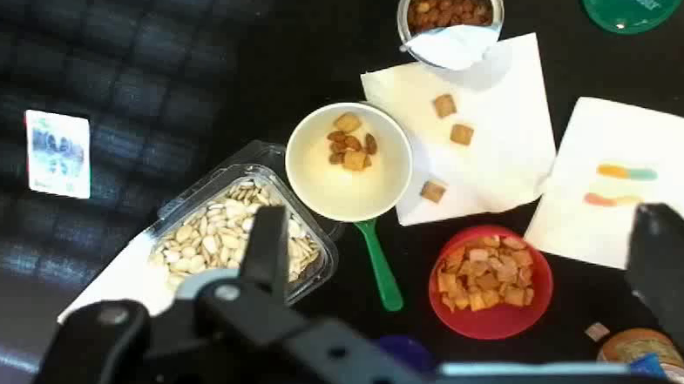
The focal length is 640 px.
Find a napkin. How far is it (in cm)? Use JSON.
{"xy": [641, 156], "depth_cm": 61.0}
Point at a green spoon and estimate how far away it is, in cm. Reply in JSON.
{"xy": [386, 282], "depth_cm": 67.0}
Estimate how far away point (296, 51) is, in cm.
60.7
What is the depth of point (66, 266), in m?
0.711
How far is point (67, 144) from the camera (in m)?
0.660
